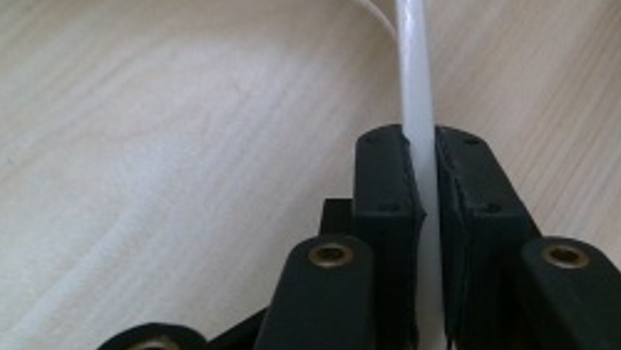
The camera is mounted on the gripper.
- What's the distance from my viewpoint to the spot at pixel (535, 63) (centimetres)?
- Somewhere near 14.2 cm.
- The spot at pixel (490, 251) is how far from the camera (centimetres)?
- Maybe 7.4 cm.
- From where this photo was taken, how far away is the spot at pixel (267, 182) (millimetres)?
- Depth: 137 mm.
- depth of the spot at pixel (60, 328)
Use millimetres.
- 129 mm or so.
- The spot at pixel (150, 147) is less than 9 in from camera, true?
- Yes.
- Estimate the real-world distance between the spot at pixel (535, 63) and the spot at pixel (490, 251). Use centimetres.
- roughly 8.9 cm
